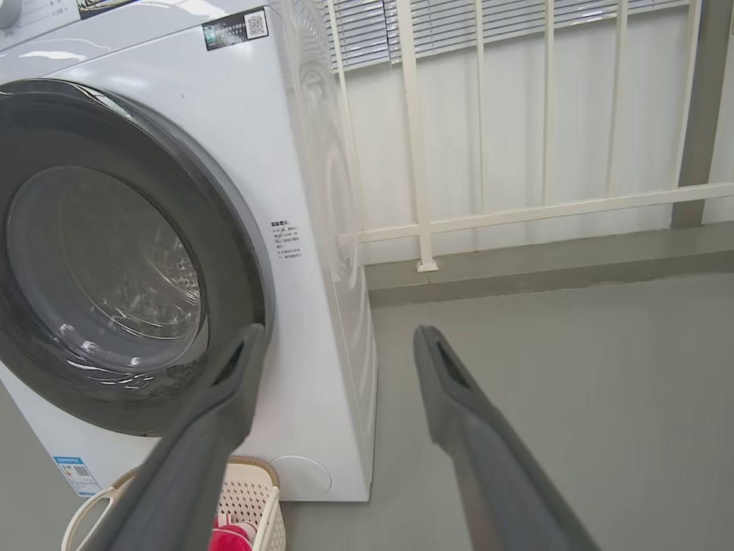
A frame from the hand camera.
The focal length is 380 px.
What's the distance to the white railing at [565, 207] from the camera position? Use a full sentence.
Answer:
The distance between the lens and the white railing at [565, 207] is 142 centimetres.
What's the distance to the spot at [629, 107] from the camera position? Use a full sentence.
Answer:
The distance between the lens and the spot at [629, 107] is 136 centimetres.
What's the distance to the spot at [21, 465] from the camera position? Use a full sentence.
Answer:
The distance between the lens and the spot at [21, 465] is 82 centimetres.
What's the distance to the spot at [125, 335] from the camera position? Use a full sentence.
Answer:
The distance between the lens and the spot at [125, 335] is 59 centimetres.
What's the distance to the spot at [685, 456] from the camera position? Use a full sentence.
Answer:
The distance between the lens and the spot at [685, 456] is 68 centimetres.
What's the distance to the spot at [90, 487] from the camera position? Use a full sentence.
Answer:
The distance between the lens and the spot at [90, 487] is 67 centimetres.
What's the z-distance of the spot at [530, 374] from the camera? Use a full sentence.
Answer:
The z-distance from the camera to the spot at [530, 374] is 96 centimetres.
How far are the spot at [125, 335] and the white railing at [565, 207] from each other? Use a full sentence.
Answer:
The estimated distance from the white railing at [565, 207] to the spot at [125, 335] is 142 centimetres.
